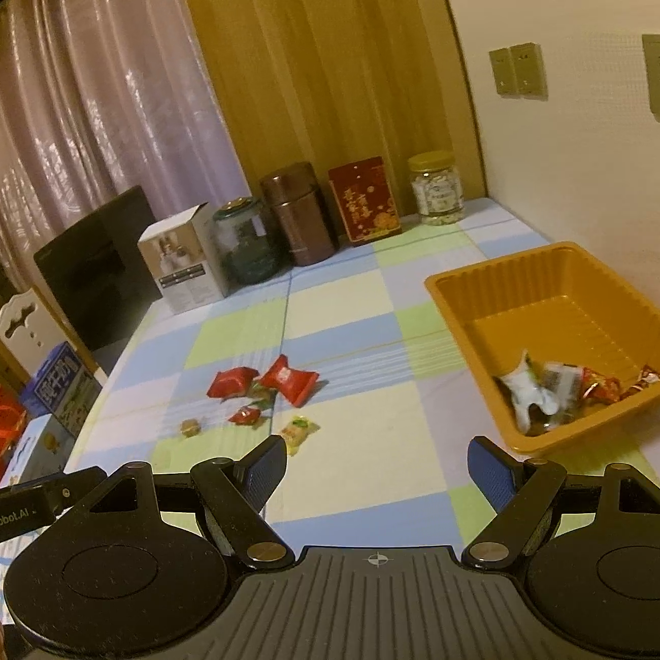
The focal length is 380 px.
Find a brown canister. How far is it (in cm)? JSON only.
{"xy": [292, 193], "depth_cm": 65.6}
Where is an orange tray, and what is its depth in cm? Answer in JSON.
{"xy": [551, 301], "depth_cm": 45.6}
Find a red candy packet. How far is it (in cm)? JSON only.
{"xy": [295, 384], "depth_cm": 43.7}
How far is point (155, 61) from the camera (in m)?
1.04
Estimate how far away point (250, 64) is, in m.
0.56
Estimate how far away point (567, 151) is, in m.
0.43
